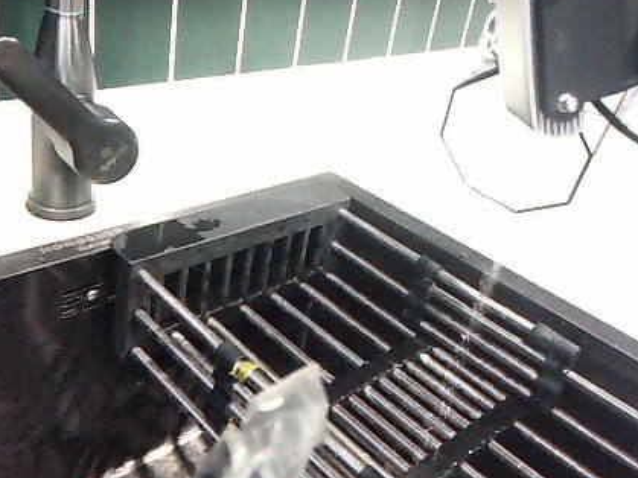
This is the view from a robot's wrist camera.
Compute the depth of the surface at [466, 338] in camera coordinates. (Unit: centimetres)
Roughly 50.9 cm.
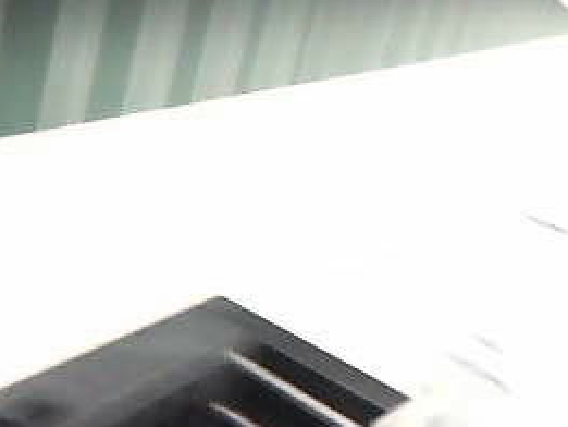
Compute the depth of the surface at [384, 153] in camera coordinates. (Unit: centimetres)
Roughly 94.6 cm.
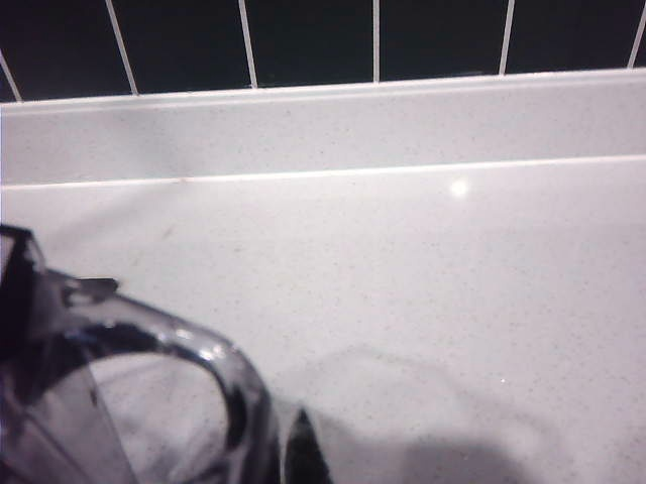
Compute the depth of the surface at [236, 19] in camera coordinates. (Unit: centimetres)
Roughly 27.3 cm.
